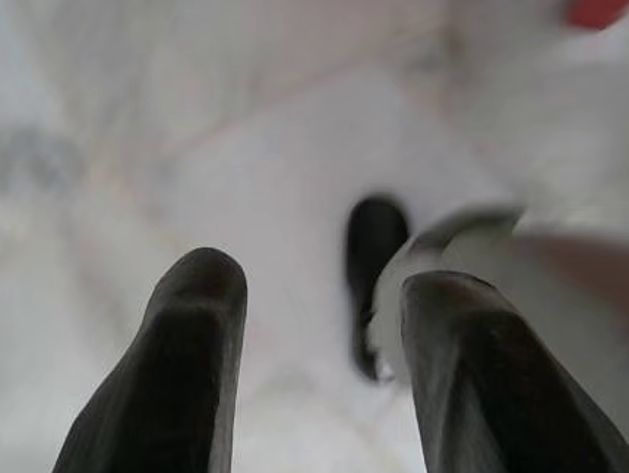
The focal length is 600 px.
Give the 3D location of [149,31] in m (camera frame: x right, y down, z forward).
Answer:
(-0.181, -0.224, 0.651)

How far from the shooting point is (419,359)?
9.3 cm

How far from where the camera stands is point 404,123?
2.143ft

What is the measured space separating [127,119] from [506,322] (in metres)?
0.64

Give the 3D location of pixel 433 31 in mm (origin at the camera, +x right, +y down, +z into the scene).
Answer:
(126, -218, 648)

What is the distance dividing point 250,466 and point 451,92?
0.47 metres

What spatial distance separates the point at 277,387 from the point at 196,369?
62.3cm

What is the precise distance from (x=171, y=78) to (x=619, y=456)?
649 millimetres

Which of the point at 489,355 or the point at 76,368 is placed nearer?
the point at 489,355

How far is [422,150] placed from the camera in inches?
25.77

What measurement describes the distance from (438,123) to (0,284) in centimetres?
53.0

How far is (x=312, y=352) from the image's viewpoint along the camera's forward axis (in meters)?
0.66

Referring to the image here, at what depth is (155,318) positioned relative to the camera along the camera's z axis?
0.241 ft

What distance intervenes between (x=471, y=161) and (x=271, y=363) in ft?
1.02

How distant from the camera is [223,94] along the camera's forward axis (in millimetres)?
653

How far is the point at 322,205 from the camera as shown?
65.8 centimetres

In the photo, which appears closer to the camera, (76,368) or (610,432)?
(610,432)

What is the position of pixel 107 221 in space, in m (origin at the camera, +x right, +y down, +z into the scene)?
(-0.235, -0.016, 0.666)

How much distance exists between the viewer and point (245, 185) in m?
0.66

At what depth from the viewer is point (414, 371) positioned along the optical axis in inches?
3.86

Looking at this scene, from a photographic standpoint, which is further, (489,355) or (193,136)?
(193,136)
